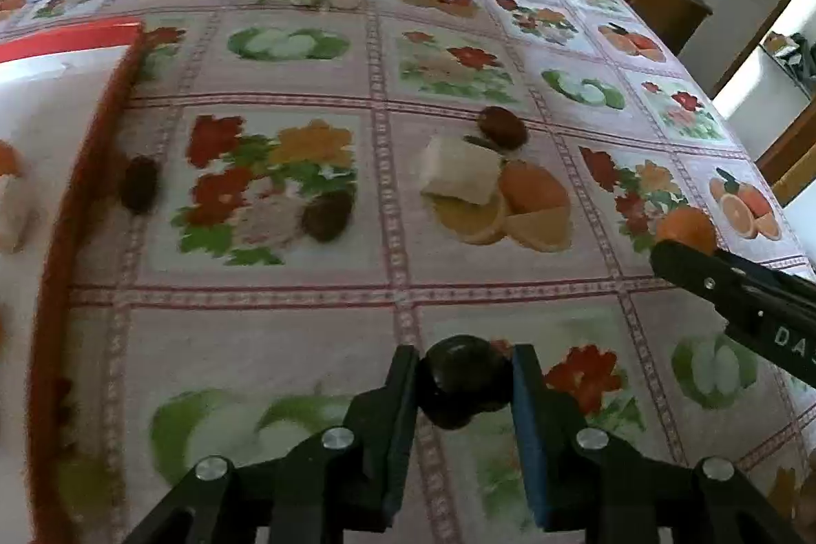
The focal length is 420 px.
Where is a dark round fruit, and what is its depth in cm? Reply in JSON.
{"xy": [497, 122], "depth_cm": 24.1}
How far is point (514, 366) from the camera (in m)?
0.11
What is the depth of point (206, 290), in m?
0.15
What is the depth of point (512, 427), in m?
0.16
